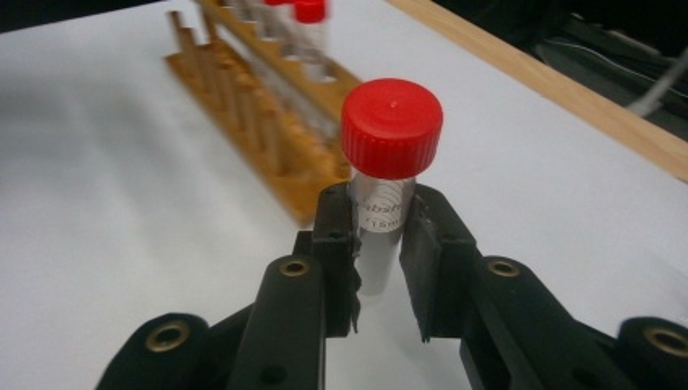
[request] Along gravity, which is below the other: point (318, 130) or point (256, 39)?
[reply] Point (318, 130).
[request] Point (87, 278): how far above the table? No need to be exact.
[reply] Approximately 0 cm.
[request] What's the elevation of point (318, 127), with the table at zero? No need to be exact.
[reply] Approximately 4 cm.
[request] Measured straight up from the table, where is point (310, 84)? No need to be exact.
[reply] Approximately 8 cm.
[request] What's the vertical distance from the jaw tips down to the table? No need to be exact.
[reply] Approximately 13 cm.
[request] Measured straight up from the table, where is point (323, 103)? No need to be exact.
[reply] Approximately 8 cm.
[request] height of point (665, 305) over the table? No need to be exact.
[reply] Approximately 0 cm.
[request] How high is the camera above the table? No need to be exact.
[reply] Approximately 22 cm.
